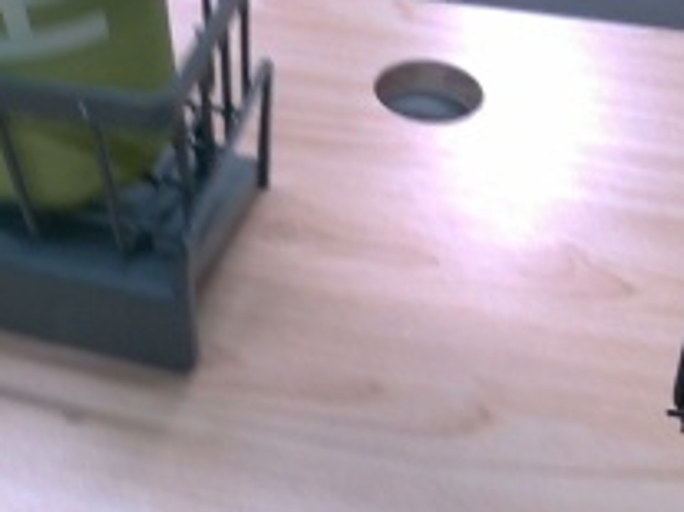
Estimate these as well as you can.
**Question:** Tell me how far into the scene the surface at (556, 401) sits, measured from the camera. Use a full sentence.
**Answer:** The surface at (556, 401) is at a depth of 23.0 centimetres.

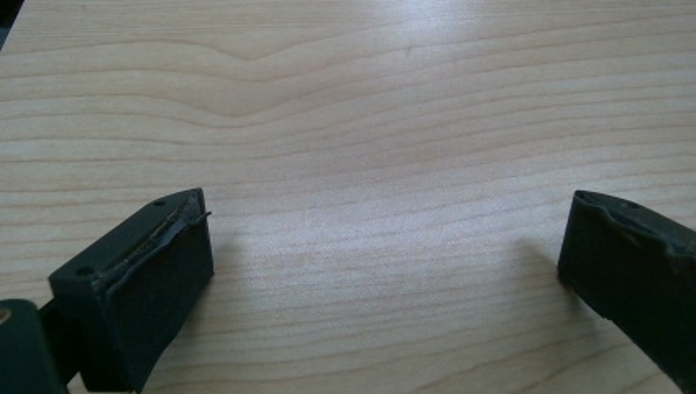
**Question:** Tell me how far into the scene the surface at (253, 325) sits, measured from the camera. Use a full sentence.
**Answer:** The surface at (253, 325) is at a depth of 9.6 centimetres.

